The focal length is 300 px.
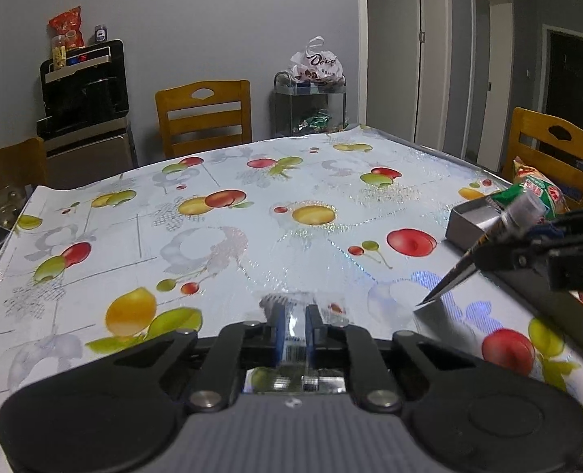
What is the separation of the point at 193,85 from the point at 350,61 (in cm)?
97.0

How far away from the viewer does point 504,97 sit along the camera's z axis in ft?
8.10

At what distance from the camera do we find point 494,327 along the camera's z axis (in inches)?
8.31

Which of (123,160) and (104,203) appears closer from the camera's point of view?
(104,203)

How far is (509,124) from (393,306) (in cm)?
363.0

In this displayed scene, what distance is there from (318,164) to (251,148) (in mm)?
190

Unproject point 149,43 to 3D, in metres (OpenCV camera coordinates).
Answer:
(-0.661, -0.902, 1.072)

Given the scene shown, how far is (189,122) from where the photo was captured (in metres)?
1.22

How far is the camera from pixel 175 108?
1.18 m

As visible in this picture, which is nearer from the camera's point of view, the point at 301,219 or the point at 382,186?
the point at 301,219

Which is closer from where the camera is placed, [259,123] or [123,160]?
[123,160]

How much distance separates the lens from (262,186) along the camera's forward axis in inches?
18.61

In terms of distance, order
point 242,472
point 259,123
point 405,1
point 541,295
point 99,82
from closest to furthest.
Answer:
1. point 242,472
2. point 541,295
3. point 99,82
4. point 259,123
5. point 405,1

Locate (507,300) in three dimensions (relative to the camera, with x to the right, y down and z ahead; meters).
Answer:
(0.213, 0.063, 0.236)

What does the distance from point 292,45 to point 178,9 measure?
63.6cm

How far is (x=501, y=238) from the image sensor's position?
6.33 inches

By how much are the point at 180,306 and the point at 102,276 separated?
0.381ft

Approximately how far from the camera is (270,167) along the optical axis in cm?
54.6

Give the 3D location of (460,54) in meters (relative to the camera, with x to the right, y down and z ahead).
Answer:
(1.417, -1.536, 1.887)

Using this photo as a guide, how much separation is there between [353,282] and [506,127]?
357.3 cm

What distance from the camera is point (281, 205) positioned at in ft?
1.36

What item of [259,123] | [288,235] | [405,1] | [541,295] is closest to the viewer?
[541,295]

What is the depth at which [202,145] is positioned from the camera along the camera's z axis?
1296 millimetres
